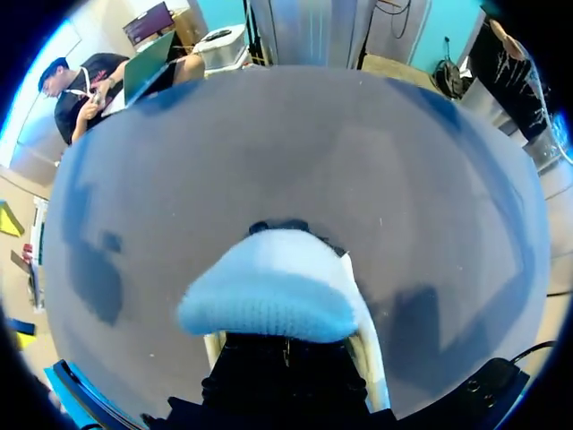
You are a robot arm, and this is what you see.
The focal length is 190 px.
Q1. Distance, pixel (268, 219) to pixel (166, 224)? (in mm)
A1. 107 mm

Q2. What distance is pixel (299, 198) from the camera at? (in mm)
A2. 164 mm

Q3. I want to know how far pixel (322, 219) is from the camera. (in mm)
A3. 158 mm

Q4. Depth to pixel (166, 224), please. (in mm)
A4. 168 mm

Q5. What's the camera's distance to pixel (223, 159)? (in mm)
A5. 180 mm

